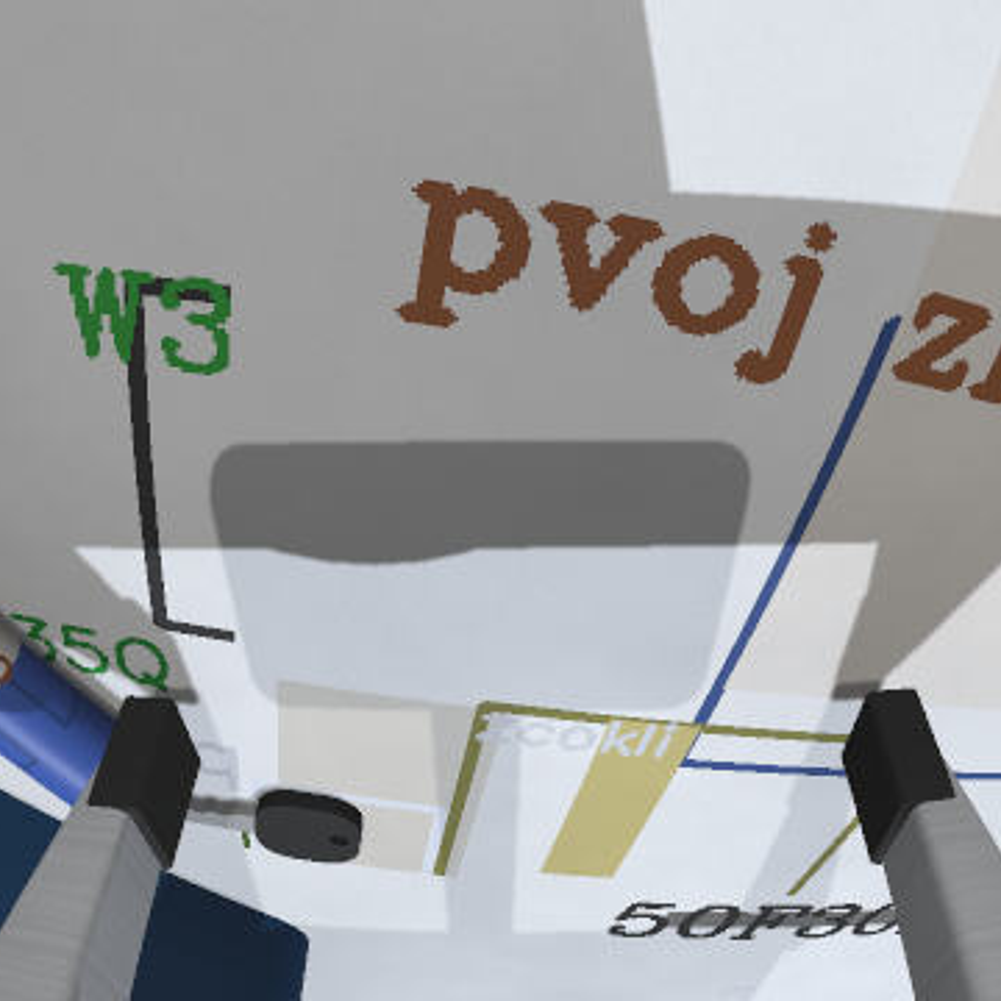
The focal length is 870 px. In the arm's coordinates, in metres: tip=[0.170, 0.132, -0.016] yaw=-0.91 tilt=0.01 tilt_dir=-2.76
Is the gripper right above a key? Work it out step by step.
Key: at (290, 824)
Where the gripper would land: (520, 691)
Offset right in the image ≈ -0.046 m
Offset up in the image ≈ -0.038 m
Image right, in the arm's axes = (cos(yaw), sin(yaw)) = (cos(-0.91), sin(-0.91)) = (0.614, -0.790)
Image up, in the arm's axes = (-sin(yaw), cos(yaw)) = (0.790, 0.614)
Move = offset right * image right + offset up * image up = -0.046 * (0.614, -0.790) + (-0.038) * (0.790, 0.614) = (-0.058, 0.013) m
Goal = tip + move = (0.170, 0.132) + (-0.058, 0.013) = (0.112, 0.145) m
Length of the move = sqrt((-0.058)^2 + 0.013^2) = 0.059 m
Lined up (within 0.02 m)? 0.059 >= 0.02, so no
